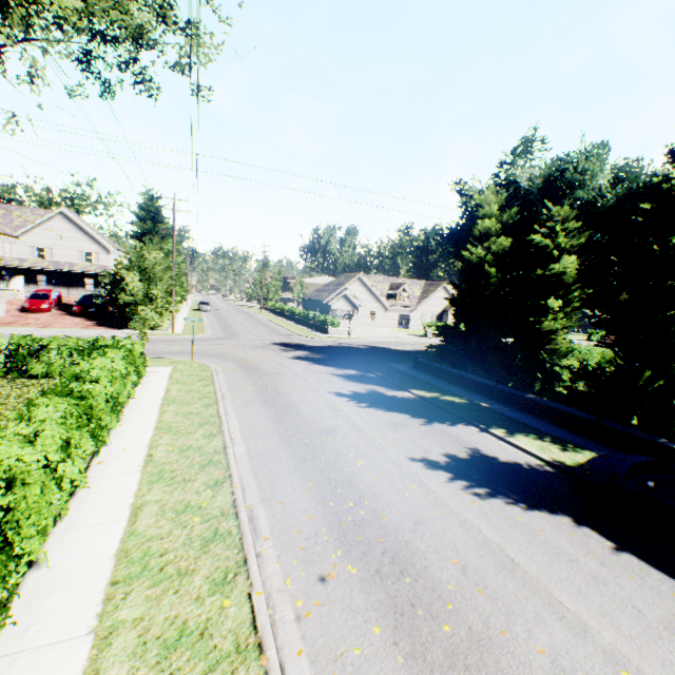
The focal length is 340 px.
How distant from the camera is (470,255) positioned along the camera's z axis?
18.8 metres

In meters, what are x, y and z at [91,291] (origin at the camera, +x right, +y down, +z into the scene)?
(-33.02, -6.15, 45.25)

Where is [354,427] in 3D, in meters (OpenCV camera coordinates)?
(0.60, 3.12, 11.68)

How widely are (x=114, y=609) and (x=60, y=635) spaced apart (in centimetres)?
56

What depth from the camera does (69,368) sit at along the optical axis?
47.1 feet

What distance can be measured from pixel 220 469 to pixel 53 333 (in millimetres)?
24880

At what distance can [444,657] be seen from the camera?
14.3 feet

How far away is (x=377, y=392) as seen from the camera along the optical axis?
1614 cm

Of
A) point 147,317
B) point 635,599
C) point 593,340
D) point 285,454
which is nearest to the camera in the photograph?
point 635,599

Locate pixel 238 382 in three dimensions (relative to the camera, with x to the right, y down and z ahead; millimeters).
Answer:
(-4721, 2146, 16156)

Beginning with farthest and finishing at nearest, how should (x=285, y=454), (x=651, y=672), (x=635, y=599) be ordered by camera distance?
1. (x=285, y=454)
2. (x=635, y=599)
3. (x=651, y=672)

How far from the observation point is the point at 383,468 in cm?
902

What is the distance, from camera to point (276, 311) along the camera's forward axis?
59.9 metres

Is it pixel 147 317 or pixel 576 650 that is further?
pixel 147 317

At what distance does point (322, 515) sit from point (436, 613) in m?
2.70

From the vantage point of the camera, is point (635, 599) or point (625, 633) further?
point (635, 599)

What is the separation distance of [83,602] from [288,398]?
9859mm

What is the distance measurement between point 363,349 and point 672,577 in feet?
76.3

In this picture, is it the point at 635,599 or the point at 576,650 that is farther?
the point at 635,599

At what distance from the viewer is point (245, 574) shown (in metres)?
5.27

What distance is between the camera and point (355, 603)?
503 cm

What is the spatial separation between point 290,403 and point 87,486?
24.3ft

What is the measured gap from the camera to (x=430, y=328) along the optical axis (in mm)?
42375
